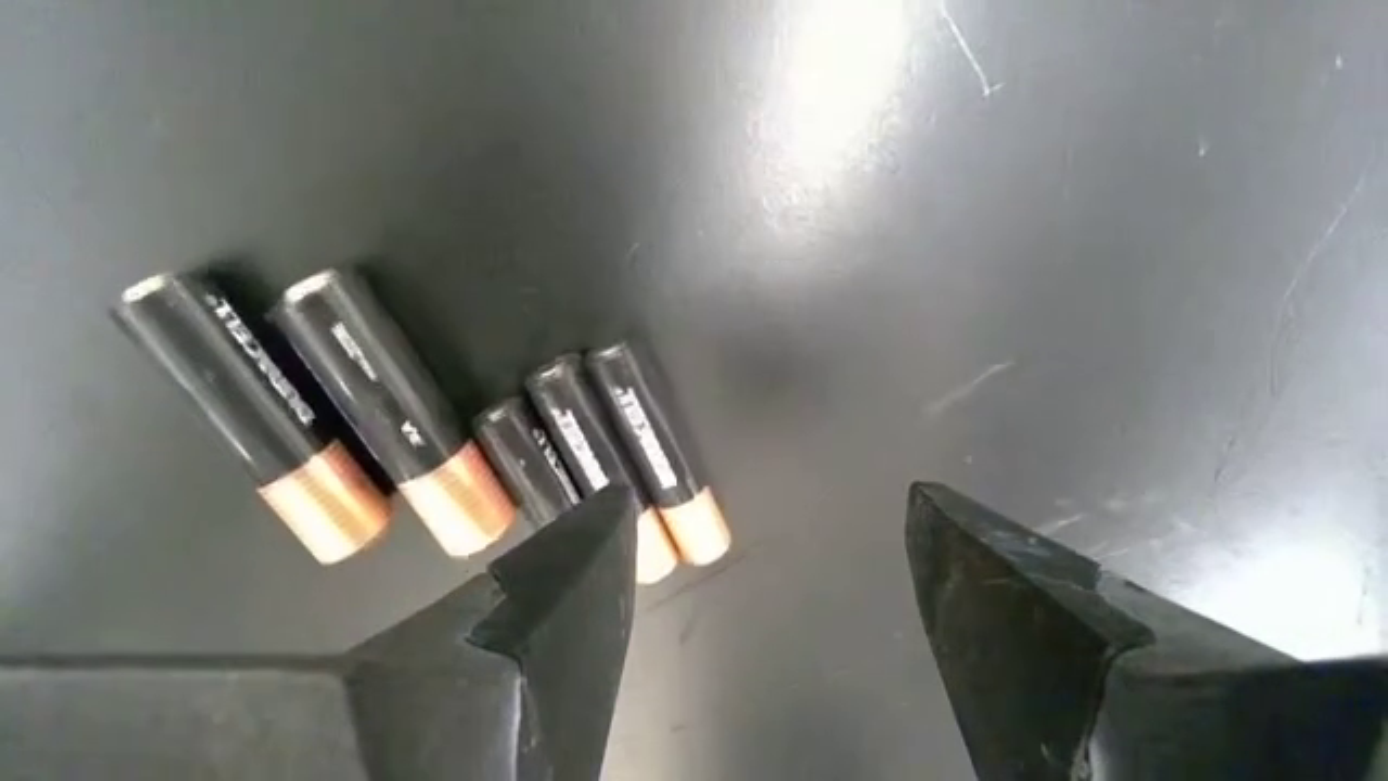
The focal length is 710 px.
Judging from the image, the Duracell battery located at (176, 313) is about 51 millimetres long.
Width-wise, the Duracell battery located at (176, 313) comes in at 12 millimetres.
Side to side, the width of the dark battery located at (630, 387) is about 10 millimetres.
